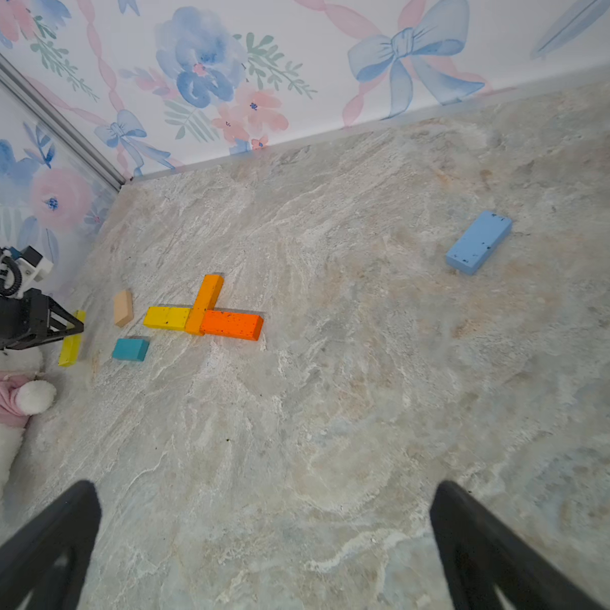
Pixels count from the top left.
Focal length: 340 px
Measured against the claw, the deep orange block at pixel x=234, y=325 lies left.
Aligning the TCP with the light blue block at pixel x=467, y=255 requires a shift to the right.
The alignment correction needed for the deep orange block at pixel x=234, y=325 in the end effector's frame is 4.8cm left and 13.4cm down.
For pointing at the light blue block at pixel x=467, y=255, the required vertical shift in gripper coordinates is down.
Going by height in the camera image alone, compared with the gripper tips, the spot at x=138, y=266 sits higher.
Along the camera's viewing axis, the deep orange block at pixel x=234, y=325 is 44.7cm out.
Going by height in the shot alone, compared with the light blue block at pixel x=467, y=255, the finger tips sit lower.
